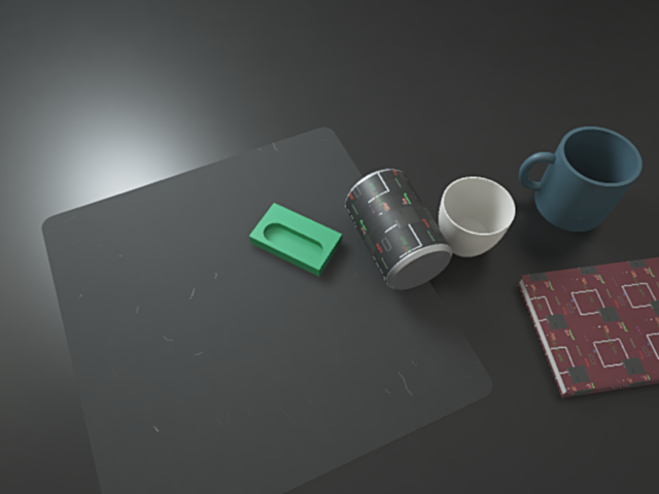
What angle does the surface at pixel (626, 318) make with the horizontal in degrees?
Roughly 0 deg
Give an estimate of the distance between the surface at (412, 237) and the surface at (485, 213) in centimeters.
Roughly 12.9 cm
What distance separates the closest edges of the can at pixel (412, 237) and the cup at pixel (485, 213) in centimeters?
Roughly 0.7 cm
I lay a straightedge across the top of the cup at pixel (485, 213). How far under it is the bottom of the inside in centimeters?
Roughly 5.8 cm
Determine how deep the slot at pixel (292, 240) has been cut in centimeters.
Roughly 0.9 cm
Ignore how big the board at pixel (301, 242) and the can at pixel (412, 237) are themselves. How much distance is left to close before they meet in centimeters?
Roughly 1.7 cm
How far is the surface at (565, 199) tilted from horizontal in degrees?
Roughly 89 deg
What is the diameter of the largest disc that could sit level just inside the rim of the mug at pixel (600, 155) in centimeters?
Roughly 7.5 cm
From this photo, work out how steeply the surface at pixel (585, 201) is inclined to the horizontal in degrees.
Roughly 90 deg
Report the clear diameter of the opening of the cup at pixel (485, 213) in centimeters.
Roughly 7.1 cm
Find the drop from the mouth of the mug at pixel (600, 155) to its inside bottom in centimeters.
Roughly 7.9 cm
